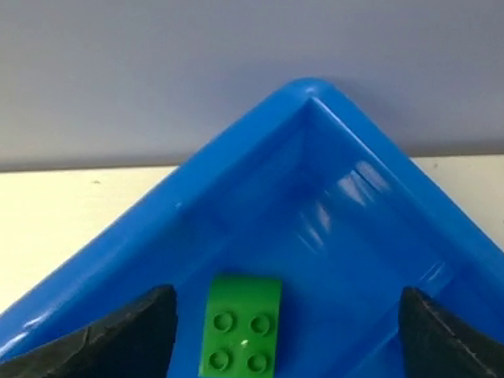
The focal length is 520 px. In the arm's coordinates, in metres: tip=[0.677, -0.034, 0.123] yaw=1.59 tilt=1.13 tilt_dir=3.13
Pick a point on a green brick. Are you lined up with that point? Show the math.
Green brick: at (242, 306)
Where the gripper would land if lowered straight down: (283, 326)
Error right in the picture ~ -0.018 m
Error up in the picture ~ 0.006 m
Picture right, in the arm's axes = (cos(yaw), sin(yaw)) = (cos(1.59), sin(1.59)) = (-0.019, 1.000)
Picture up, in the arm's axes = (-sin(yaw), cos(yaw)) = (-1.000, -0.019)
Move = error right * picture right + error up * picture up = -0.018 * (-0.019, 1.000) + 0.006 * (-1.000, -0.019) = (-0.006, -0.018) m
New position = tip + move = (0.677, -0.034) + (-0.006, -0.018) = (0.671, -0.052) m
Distance to move = sqrt((-0.006)**2 + (-0.018)**2) = 0.019 m
Lined up (within 0.02 m)? 0.019 < 0.02, so yes
